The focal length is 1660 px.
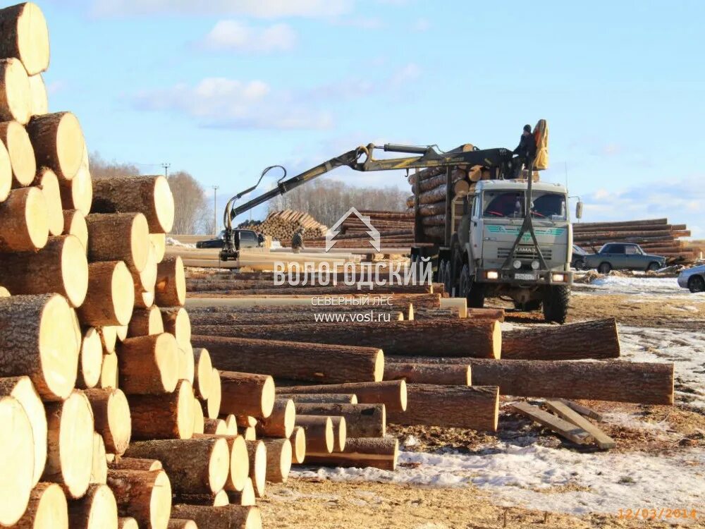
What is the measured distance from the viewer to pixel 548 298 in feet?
104

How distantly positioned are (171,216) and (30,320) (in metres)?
3.36

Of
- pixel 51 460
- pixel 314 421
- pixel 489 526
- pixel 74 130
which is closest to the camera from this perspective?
pixel 51 460

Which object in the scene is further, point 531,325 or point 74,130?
point 531,325

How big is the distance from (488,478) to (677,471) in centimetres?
166

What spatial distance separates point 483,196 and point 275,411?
64.0 ft

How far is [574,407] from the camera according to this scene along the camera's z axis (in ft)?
57.1

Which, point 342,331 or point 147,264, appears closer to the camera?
point 147,264

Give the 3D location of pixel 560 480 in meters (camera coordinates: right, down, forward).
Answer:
(1.67, 1.74, 13.37)

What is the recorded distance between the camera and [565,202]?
1225 inches

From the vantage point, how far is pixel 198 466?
29.8 ft

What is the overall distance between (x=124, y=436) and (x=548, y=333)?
10.7 metres

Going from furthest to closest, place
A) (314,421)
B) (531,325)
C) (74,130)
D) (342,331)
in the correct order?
(531,325)
(342,331)
(314,421)
(74,130)

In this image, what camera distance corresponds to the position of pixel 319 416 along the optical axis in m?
13.3

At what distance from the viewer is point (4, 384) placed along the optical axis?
632 centimetres

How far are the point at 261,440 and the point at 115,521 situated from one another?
382 centimetres

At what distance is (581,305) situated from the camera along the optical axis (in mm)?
41250

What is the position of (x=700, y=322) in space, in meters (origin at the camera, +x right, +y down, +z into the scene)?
(7.10, 1.19, 33.94)

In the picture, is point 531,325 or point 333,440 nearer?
point 333,440

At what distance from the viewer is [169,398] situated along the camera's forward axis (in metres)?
9.51

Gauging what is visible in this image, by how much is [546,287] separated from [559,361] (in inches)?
583

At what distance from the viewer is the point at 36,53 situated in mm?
8773

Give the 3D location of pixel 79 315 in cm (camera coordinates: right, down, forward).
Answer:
(-136, 25, 825)
